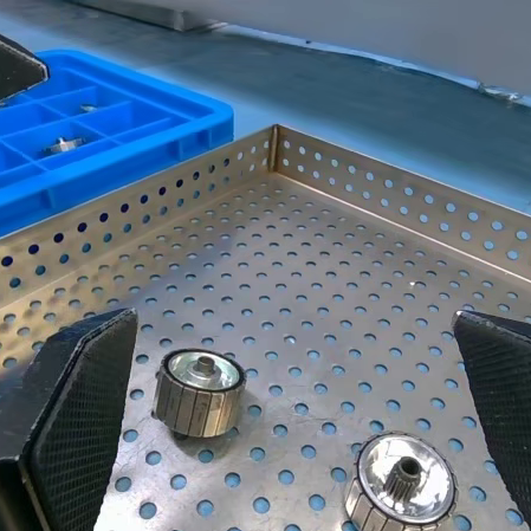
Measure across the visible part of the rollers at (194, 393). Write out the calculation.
Actual span: about 3.4 cm
Endpoints: (156, 386), (239, 402)
Apparent span = sqrt((239 - 156)^2 + (402 - 386)^2) = 85 px
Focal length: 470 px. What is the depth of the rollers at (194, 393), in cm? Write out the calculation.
Depth = focal length * actual span / apparent span = 470 * 3.4 / 85 = 18.8 cm
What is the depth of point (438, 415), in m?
0.20
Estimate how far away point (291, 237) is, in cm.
31.0
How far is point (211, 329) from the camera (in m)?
0.24
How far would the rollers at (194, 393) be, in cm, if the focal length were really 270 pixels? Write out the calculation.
Depth = focal length * actual span / apparent span = 270 * 3.4 / 85 = 10.8 cm
